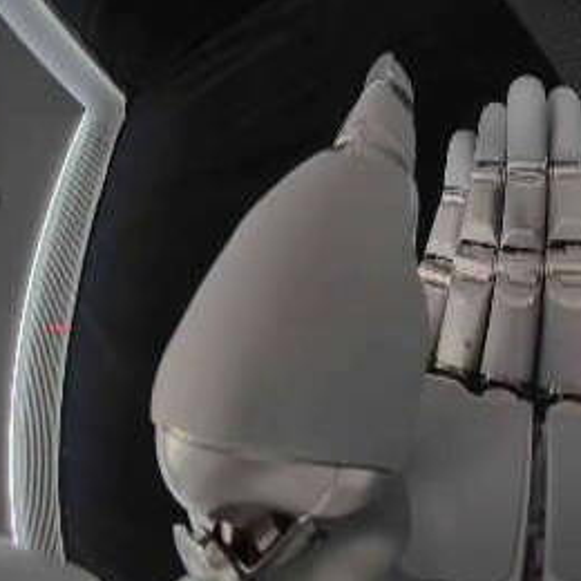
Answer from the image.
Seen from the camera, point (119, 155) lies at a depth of 147 centimeters.
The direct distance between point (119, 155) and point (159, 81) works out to 39 centimeters.
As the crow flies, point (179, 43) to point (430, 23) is 129 centimeters.
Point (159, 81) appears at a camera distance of 149 centimeters.
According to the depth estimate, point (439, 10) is 64 centimeters from the camera.
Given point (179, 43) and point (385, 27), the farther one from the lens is point (179, 43).
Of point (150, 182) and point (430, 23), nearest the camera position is point (430, 23).
